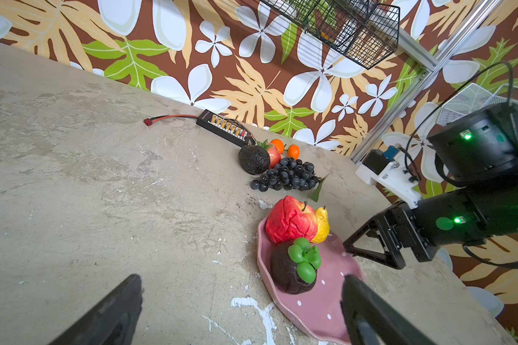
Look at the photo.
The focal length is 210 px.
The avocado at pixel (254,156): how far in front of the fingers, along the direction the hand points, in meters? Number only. 0.325
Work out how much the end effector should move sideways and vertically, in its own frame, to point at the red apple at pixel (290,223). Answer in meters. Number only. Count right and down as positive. [0.069, 0.104]
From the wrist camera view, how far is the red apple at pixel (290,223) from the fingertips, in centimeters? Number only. 20.6
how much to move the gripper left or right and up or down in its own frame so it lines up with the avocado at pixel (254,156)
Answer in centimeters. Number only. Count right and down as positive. [2.6, 7.5]
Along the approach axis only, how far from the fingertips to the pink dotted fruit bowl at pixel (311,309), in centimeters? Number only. 10.1
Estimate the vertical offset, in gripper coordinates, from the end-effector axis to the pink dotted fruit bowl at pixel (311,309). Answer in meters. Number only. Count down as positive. 0.185
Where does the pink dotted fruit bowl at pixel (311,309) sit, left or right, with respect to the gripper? right
